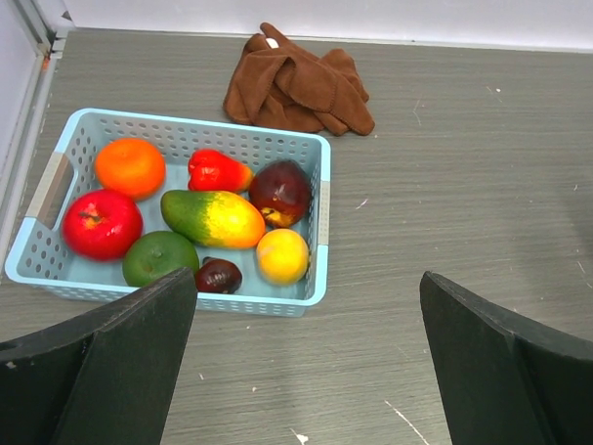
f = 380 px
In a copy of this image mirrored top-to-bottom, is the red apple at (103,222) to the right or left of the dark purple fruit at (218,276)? left
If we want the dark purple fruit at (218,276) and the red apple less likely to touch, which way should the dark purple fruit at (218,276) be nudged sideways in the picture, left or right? right
